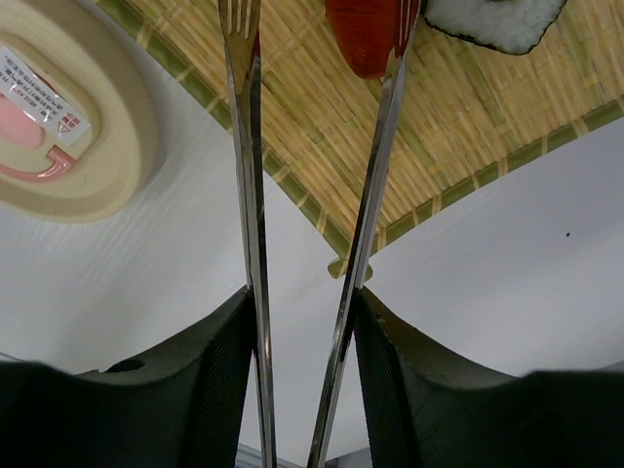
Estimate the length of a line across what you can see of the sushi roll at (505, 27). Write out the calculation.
True size ~ 3.6 cm
Endpoints: (433, 27), (547, 27)
Size in pixels = 547 - 433 = 114 px
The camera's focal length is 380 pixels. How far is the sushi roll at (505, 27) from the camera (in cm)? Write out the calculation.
Depth = focal length * true size / size in pixels = 380 * 3.6 / 114 = 12.0 cm
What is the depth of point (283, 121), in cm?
17.2
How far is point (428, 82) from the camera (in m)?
0.158
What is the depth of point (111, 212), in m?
0.201
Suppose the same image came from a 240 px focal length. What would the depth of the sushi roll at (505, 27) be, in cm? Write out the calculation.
Depth = focal length * true size / size in pixels = 240 * 3.6 / 114 = 7.6 cm
